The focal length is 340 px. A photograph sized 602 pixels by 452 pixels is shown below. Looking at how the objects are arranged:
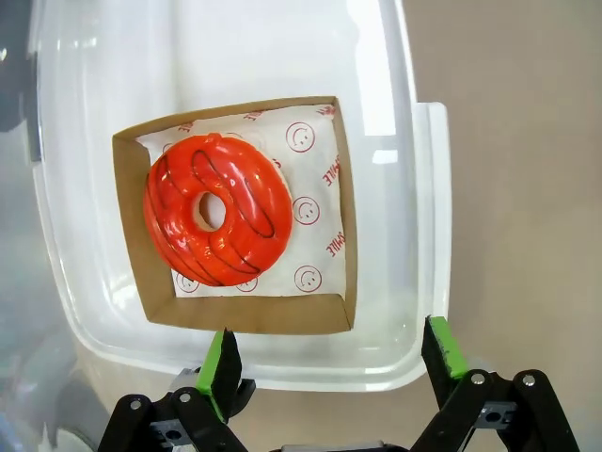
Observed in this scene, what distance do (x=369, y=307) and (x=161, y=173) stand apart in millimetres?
152

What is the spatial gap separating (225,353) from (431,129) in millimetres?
146

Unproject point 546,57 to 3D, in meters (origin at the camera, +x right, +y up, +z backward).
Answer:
(0.162, 0.113, -0.161)

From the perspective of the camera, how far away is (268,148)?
7.94 inches

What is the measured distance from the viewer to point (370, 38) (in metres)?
0.174

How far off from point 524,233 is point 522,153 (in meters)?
0.052

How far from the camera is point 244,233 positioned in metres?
0.181

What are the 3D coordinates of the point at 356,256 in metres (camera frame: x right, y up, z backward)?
(0.031, -0.015, -0.187)

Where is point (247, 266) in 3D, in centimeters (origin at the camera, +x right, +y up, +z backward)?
(-2.9, -2.1, -18.8)

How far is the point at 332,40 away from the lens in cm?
17.9

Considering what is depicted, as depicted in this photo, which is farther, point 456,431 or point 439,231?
point 439,231

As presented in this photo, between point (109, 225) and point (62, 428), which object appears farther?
point (62, 428)

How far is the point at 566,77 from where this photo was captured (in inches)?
6.33

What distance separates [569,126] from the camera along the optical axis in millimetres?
169

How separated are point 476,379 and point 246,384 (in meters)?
0.170

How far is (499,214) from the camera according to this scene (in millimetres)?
193

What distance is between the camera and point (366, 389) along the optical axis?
0.210 m

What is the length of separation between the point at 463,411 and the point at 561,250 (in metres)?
0.183

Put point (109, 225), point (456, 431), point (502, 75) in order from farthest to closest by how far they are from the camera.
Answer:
point (109, 225) > point (502, 75) > point (456, 431)

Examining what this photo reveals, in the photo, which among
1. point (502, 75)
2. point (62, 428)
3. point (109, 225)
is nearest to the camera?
point (502, 75)

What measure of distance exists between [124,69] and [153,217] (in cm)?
11.9

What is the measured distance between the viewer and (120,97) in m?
0.213

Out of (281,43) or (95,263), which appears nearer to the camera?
(281,43)
